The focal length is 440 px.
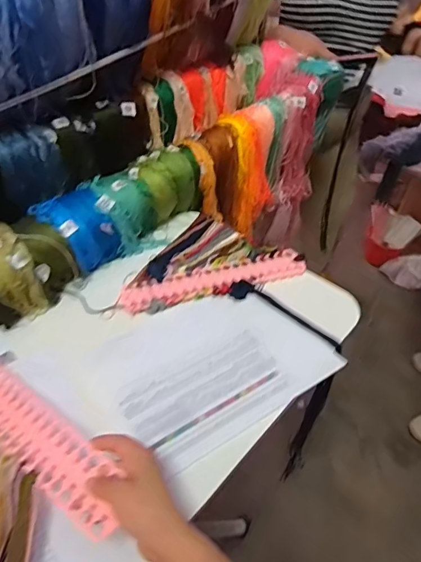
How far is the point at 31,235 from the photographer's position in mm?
628

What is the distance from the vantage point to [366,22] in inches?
45.53

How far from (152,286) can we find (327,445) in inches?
43.13

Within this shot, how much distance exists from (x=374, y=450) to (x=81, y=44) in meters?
1.44

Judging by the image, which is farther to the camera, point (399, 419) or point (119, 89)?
point (399, 419)

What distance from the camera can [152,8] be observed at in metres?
0.77

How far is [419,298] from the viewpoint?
1.87 m

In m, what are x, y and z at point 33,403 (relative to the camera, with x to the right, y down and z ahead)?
(-0.200, 0.138, 0.500)

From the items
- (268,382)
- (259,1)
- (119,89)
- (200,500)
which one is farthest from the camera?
(259,1)

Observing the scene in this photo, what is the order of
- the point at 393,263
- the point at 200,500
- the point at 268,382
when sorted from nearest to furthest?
the point at 200,500 < the point at 268,382 < the point at 393,263

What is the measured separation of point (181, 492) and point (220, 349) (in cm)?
19.4

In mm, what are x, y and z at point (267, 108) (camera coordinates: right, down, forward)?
(112, -341, 875)

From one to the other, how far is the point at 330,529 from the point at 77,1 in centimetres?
155.2

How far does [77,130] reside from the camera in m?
0.78

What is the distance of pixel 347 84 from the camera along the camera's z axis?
1206 mm

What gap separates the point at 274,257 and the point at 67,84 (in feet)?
1.50

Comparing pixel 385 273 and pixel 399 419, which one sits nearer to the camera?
pixel 399 419

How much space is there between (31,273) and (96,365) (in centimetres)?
15.9

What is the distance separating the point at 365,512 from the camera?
4.739 ft

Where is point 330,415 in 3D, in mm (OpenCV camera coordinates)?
(409, 460, 1515)

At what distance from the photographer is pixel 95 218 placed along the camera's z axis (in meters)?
0.68

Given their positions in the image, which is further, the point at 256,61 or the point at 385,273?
the point at 385,273

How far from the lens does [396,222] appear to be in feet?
6.35
